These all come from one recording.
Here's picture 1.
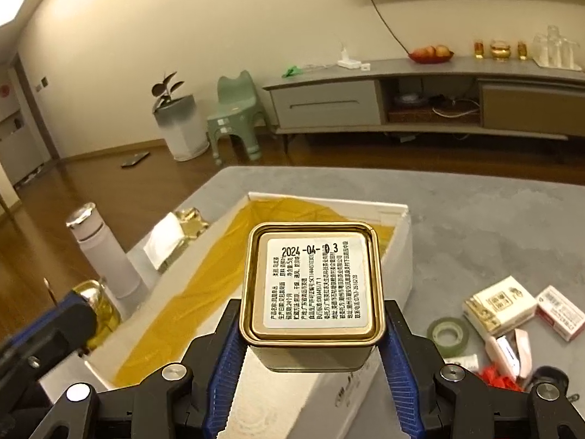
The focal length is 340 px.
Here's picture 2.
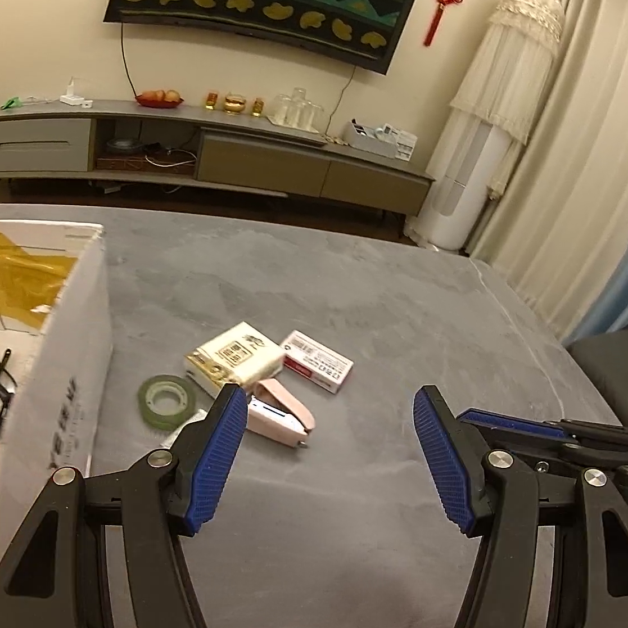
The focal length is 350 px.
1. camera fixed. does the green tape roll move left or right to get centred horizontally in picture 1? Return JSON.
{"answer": "left"}
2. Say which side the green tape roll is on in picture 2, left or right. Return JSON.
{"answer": "left"}
